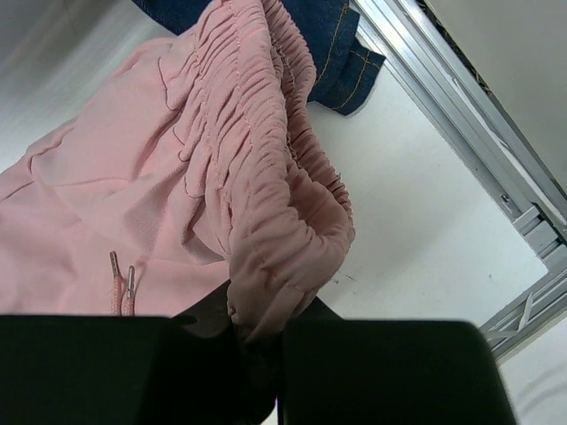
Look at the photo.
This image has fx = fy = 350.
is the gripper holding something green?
no, the cloth it's holding is pink.
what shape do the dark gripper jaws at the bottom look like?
they look like blocky rectangles with slightly rounded corners.
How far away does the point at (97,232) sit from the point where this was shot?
22.0 cm.
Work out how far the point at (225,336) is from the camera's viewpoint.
6.0 cm.
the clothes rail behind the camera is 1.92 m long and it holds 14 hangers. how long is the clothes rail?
1.92 m
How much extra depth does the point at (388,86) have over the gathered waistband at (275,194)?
16.9 cm.
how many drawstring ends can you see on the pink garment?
there are two drawstring ends.
